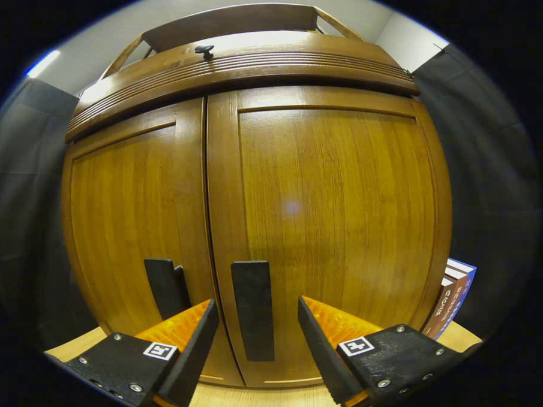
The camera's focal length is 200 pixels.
1. Is the gap between the camera and pixel x=254, y=161 smaller than 27 centimetres? True or false?
True
2. Is the gap between the camera and pixel x=342, y=214 smaller than 30 centimetres? True or false?
True
3. Is the gap between the camera and pixel x=199, y=158 smaller than 40 centimetres? True or false?
True
4. Is the gap between the camera and pixel x=407, y=195 smaller than 7.7 centimetres? True or false?
False
5. Is the gap between the camera and pixel x=317, y=131 smaller than 10 centimetres? True or false?
False
6. Is the gap between the camera and pixel x=101, y=259 smaller than 10 centimetres? True or false?
False
